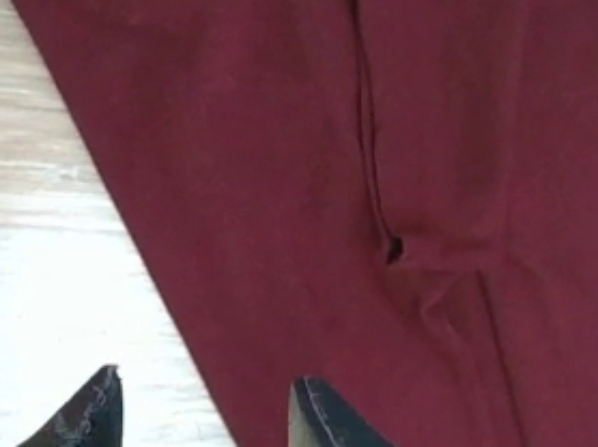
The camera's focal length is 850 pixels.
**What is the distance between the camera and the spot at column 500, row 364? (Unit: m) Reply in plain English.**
The depth of the spot at column 500, row 364 is 0.369 m.

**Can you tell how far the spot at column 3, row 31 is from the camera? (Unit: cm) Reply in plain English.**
In this image, the depth of the spot at column 3, row 31 is roughly 28.4 cm.

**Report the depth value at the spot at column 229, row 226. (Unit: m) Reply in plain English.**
Along the camera's viewing axis, the spot at column 229, row 226 is 0.321 m out.

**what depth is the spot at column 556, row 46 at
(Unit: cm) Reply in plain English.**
The distance between the lens and the spot at column 556, row 46 is 34.4 cm.

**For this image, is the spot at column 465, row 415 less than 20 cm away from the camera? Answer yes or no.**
No.

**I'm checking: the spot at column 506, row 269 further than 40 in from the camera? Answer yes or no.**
No.

